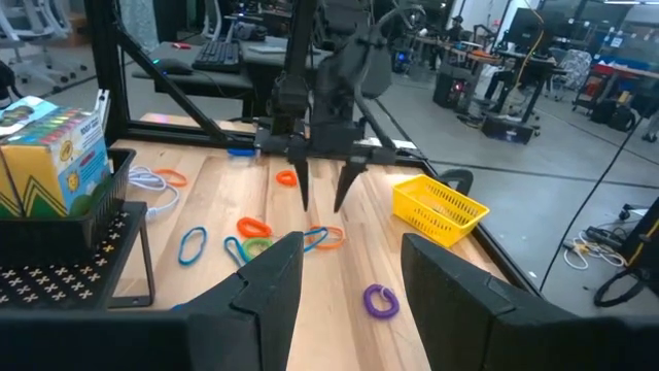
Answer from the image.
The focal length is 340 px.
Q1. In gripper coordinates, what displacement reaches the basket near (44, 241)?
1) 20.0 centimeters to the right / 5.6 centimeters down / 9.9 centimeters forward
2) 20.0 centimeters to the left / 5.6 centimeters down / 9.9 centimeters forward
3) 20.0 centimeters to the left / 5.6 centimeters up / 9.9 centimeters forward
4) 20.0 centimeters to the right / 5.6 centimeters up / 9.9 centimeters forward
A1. 2

